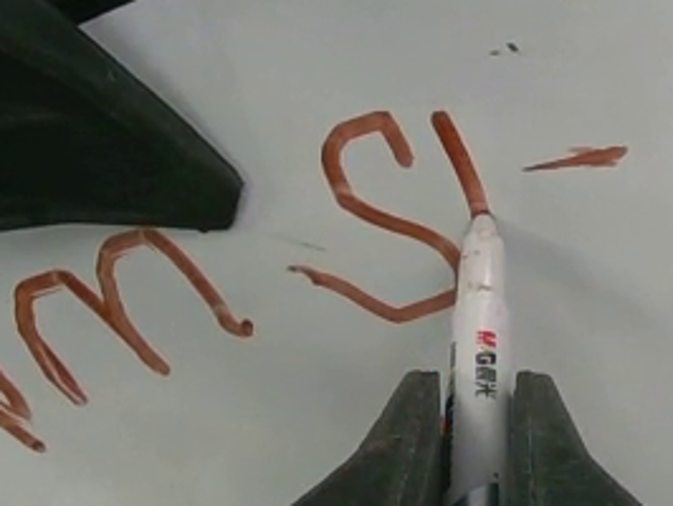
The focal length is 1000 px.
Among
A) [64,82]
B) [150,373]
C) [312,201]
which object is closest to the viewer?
[64,82]

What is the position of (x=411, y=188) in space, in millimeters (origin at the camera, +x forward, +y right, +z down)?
(186, 14, -12)

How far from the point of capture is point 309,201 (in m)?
0.189

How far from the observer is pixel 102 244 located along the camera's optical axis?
19.9 cm

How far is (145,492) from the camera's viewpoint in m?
0.228

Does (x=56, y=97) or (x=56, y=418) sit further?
(x=56, y=418)

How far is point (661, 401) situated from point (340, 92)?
3.70 inches

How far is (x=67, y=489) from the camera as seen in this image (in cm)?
23.0

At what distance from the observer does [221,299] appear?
7.97 inches

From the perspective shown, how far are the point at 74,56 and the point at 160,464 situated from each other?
0.099 meters

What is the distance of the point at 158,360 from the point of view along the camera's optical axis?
0.211m

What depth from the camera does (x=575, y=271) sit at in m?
0.190

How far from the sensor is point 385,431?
0.380 ft

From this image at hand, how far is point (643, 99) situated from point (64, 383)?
129mm

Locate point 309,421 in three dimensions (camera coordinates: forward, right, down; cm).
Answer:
(21.5, -0.5, 3.6)

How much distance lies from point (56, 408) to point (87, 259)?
0.038 m

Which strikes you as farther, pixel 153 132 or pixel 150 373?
pixel 150 373

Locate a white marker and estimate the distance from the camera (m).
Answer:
(476, 340), 0.150 m
